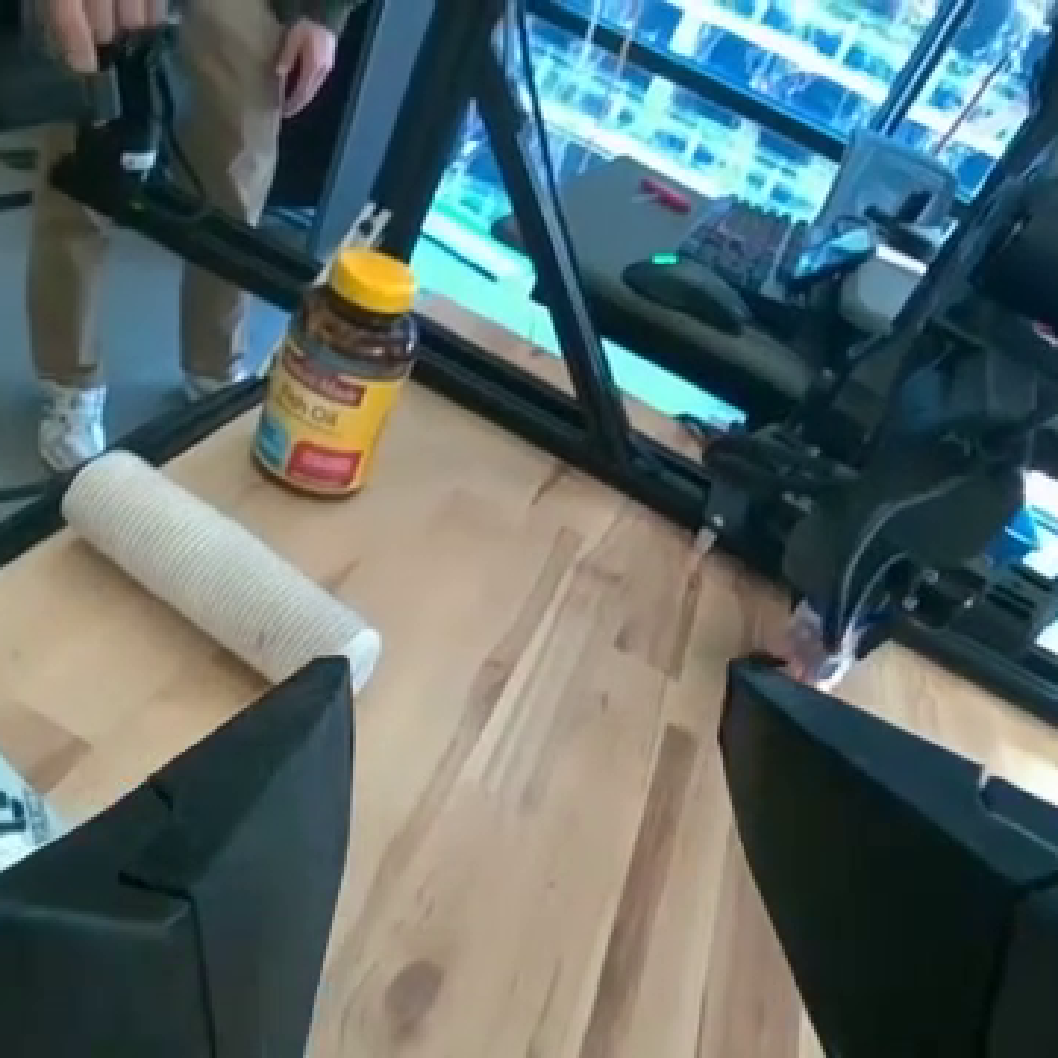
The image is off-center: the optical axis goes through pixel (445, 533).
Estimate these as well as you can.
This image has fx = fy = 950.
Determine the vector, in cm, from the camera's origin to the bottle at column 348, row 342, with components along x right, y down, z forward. -6.1, -10.2, 51.6
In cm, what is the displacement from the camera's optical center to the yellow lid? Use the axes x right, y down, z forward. -4.7, -13.5, 51.2
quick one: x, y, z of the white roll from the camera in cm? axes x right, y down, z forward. -13.2, 0.5, 43.3
